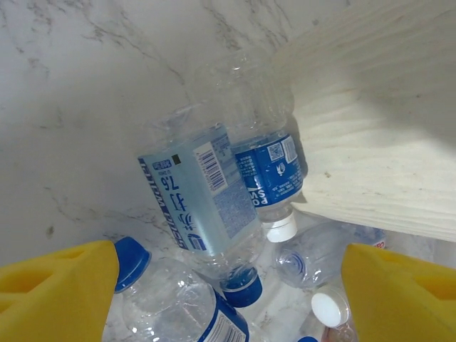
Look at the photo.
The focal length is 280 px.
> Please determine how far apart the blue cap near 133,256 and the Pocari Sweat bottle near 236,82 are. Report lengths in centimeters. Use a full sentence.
The straight-line distance between the blue cap near 133,256 and the Pocari Sweat bottle near 236,82 is 17.7 cm.
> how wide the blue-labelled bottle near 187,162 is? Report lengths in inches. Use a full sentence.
The width of the blue-labelled bottle near 187,162 is 2.4 in.
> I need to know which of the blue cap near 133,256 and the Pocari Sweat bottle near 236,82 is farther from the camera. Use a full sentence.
Looking at the blue cap near 133,256 and the Pocari Sweat bottle near 236,82, the one further back is the Pocari Sweat bottle.
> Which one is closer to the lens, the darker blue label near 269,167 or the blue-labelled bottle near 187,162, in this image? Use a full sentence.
When the darker blue label near 269,167 and the blue-labelled bottle near 187,162 are compared by distance to the camera, the closer is the blue-labelled bottle.
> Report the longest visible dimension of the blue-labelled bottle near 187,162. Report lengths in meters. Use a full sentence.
End to end, the blue-labelled bottle near 187,162 spans about 0.163 m.
